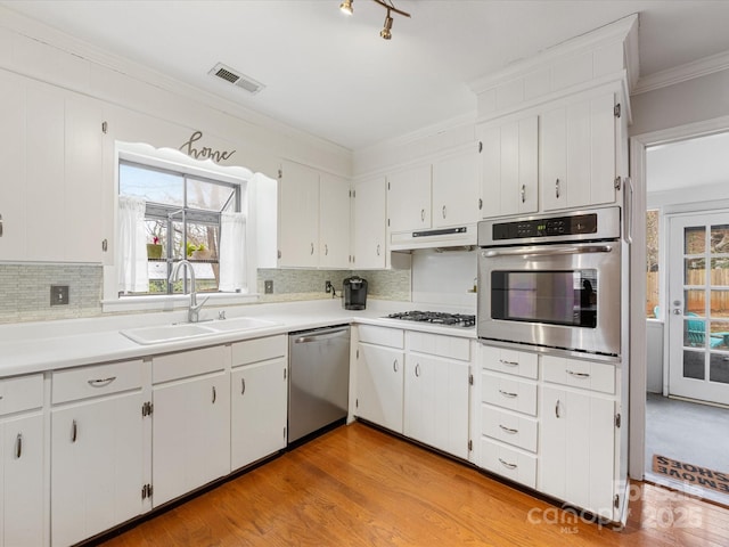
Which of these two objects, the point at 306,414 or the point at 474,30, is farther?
the point at 306,414

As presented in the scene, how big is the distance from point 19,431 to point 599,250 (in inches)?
113

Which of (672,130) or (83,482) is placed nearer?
(83,482)

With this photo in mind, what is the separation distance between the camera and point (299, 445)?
2680 mm

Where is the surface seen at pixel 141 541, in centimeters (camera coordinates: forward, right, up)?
(171, -112, -135)

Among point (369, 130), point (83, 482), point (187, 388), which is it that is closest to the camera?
point (83, 482)

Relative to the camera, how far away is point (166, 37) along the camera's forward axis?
1852 millimetres

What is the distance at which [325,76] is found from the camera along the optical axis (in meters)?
2.24

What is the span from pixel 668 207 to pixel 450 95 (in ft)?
11.1

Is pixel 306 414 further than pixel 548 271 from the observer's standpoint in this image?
Yes

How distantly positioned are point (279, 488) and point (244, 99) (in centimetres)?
270

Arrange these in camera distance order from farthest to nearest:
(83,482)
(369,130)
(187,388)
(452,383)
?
1. (369,130)
2. (452,383)
3. (187,388)
4. (83,482)

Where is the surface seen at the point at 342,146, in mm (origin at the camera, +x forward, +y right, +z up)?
(3434, -225, 1284)

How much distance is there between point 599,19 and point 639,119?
899 millimetres

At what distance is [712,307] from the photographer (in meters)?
3.68

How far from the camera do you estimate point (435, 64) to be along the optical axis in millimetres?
2092

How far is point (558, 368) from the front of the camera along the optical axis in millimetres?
1944

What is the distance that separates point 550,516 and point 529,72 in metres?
2.60

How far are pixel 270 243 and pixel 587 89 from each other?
2.48 m

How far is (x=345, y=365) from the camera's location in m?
2.99

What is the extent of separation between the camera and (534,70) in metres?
2.05

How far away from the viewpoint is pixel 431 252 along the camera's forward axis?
3.28 meters

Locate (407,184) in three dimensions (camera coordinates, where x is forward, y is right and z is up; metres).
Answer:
(3.11, 0.39, 0.82)
